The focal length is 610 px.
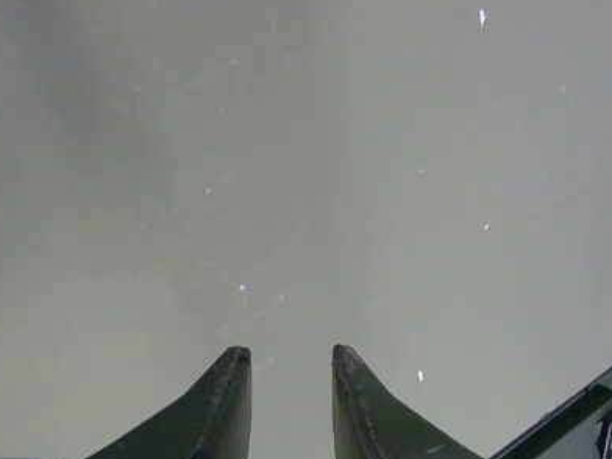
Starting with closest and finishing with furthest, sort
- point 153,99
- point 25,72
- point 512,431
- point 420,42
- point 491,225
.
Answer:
point 25,72, point 153,99, point 420,42, point 491,225, point 512,431

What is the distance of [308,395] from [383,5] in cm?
17.6

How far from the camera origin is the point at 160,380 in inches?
9.32

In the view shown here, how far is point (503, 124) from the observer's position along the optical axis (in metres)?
0.308

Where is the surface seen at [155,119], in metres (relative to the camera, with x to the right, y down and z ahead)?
(-0.049, -0.036, 0.202)

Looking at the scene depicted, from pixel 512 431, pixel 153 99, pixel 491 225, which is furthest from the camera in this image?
pixel 512 431

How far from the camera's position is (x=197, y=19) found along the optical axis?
200 millimetres

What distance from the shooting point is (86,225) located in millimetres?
199

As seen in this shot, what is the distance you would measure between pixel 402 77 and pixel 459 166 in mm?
62

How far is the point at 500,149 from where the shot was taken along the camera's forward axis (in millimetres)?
313

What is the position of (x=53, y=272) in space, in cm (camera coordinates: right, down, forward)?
(-8.3, 1.4, 19.7)

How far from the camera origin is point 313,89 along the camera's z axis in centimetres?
23.5

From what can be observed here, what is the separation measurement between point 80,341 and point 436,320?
19.4 centimetres

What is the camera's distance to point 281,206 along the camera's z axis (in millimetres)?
244

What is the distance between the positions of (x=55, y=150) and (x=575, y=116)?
0.274m

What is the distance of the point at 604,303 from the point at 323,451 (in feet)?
0.833

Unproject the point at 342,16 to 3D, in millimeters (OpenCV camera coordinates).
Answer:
(13, -78, 232)

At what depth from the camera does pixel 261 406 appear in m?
0.275

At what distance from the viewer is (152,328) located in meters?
0.227

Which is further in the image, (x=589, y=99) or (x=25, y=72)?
(x=589, y=99)

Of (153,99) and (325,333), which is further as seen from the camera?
(325,333)

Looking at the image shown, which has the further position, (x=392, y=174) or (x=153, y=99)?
(x=392, y=174)
